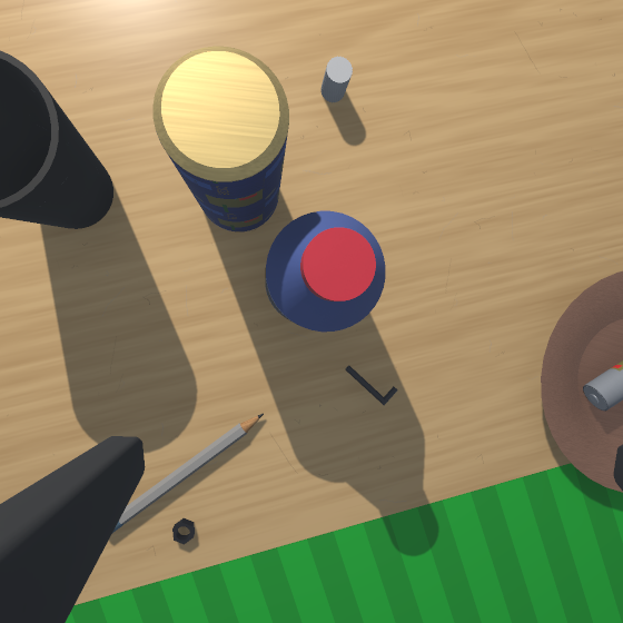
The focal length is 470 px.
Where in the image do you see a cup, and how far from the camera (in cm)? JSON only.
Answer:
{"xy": [25, 149], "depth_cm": 27.2}

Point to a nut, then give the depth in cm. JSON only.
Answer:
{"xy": [184, 537], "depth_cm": 30.8}

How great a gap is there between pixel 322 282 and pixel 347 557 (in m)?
0.228

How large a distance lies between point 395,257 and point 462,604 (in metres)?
0.252

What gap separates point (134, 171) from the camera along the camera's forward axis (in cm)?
30.5

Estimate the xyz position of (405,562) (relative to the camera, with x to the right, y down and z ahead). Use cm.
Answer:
(6.6, 17.6, 32.8)

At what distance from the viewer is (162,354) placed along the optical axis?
1.013 feet

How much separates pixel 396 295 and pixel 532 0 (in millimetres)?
232

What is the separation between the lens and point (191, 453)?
12.26 inches

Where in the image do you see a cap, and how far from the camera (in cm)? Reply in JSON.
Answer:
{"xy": [336, 79], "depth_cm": 29.0}

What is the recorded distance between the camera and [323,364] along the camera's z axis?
320 mm

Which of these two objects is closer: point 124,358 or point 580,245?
point 124,358

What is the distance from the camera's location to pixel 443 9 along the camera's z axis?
1.069 feet

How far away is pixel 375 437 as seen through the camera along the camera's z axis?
12.76 inches

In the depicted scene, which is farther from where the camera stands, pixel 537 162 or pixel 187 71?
pixel 537 162

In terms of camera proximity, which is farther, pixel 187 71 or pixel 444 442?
pixel 444 442

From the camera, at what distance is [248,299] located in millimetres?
314

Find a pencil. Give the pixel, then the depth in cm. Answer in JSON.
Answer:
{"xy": [186, 471], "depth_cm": 30.3}

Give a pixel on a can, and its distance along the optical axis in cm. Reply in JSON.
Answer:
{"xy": [225, 132], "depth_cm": 18.0}

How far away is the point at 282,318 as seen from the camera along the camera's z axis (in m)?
0.317

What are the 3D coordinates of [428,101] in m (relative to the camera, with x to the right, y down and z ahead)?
(0.082, -0.146, 0.325)

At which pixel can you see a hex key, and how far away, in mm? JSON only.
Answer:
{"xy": [371, 387], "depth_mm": 320}

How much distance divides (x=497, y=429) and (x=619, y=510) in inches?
4.44
